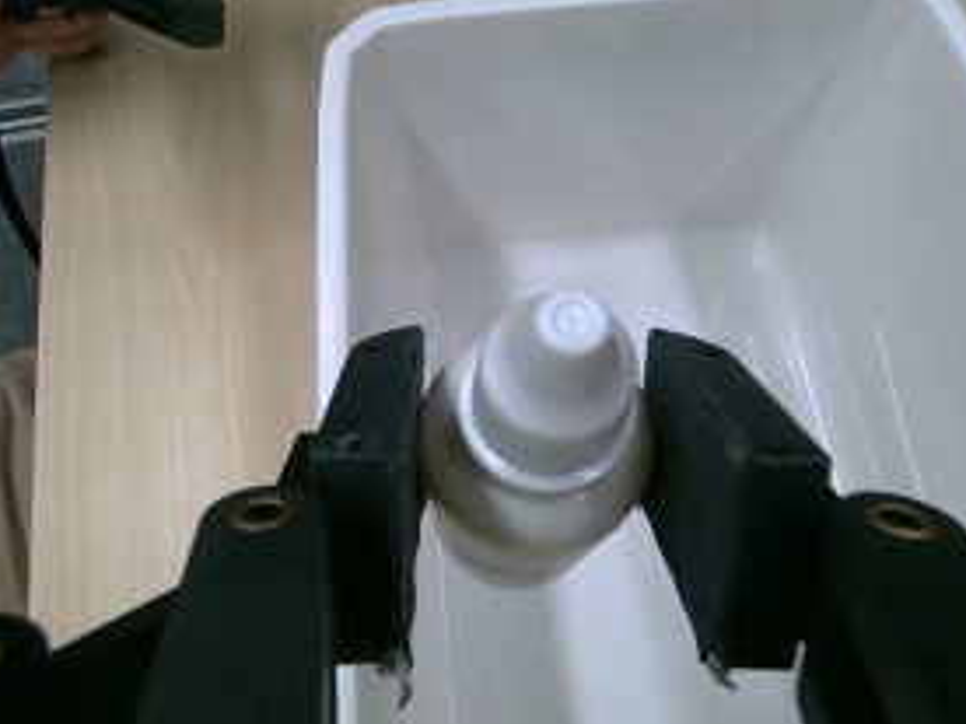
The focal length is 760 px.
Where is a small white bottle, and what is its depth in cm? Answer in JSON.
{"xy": [533, 431], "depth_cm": 8.2}
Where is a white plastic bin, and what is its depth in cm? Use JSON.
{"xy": [729, 148], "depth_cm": 27.2}
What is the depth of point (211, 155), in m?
0.361
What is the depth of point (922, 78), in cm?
21.7
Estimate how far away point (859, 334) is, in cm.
27.0
